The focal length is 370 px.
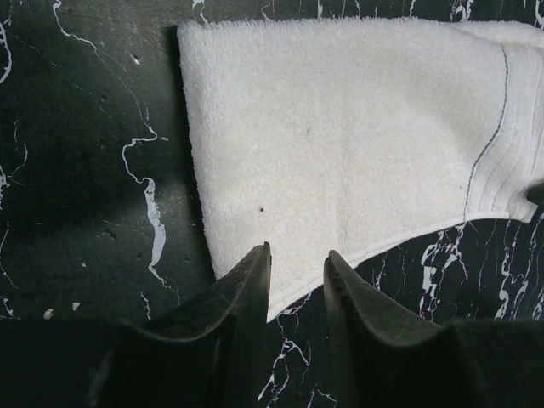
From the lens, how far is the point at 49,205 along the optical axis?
0.558ft

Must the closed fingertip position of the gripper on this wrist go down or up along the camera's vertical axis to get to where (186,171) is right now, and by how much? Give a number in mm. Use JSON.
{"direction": "up", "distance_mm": 37}

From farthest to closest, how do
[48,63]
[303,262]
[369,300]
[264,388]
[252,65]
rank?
1. [264,388]
2. [303,262]
3. [252,65]
4. [48,63]
5. [369,300]

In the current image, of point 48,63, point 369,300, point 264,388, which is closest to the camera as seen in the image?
point 369,300

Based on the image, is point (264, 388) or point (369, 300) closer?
point (369, 300)

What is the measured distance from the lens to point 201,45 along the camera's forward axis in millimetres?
164

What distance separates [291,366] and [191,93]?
212 mm

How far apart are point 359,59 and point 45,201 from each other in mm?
175

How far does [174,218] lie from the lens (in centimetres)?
19.8

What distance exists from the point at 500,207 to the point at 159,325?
12.63 inches

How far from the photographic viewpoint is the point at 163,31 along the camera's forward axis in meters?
0.168

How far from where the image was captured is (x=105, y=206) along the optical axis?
181mm

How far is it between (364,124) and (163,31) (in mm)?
123

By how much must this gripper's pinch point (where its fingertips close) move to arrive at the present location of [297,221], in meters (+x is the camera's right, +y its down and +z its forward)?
(0.006, -0.010, 0.075)

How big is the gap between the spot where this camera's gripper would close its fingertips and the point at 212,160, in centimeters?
6.7

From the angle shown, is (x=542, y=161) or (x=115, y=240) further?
(x=542, y=161)

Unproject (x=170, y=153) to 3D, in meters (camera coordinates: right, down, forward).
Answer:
(-0.050, -0.025, 0.187)

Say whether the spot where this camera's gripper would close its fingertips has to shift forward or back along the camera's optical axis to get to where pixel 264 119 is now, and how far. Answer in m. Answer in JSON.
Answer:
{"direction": "forward", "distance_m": 0.044}

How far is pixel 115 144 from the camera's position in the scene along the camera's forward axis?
17.4cm

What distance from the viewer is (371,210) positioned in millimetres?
251

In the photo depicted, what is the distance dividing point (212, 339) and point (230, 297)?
0.031m

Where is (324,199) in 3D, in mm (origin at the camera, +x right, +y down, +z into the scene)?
(33, -3, 229)

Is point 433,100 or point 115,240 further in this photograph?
point 433,100

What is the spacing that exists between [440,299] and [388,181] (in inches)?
6.80

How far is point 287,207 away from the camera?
0.217 meters

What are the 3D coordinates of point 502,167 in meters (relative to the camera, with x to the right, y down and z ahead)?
(0.186, -0.030, 0.282)
